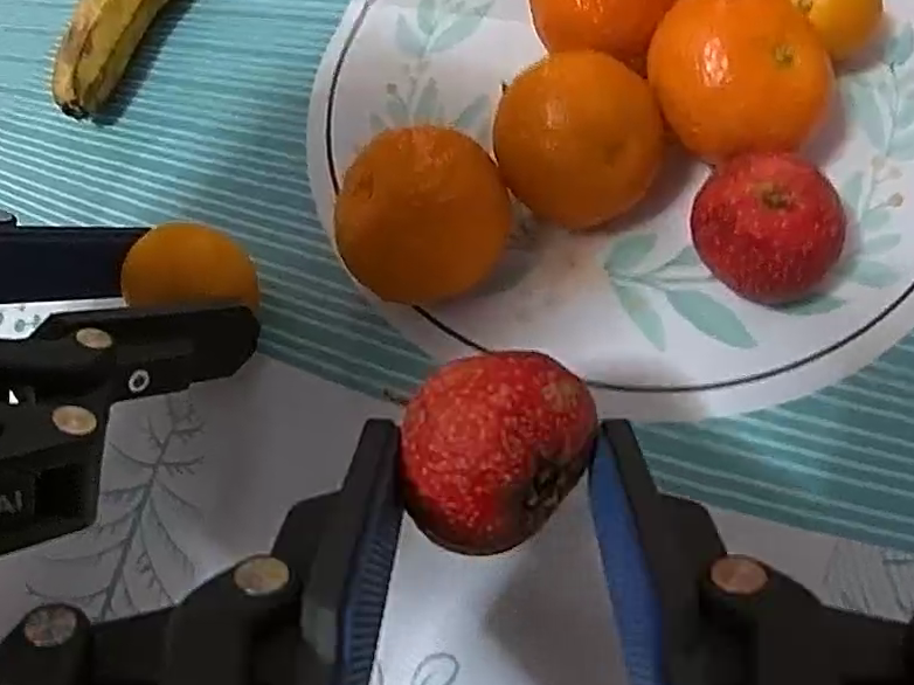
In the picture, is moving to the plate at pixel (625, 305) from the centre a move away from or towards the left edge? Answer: away from
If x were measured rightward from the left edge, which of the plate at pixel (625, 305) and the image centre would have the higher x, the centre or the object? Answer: the object
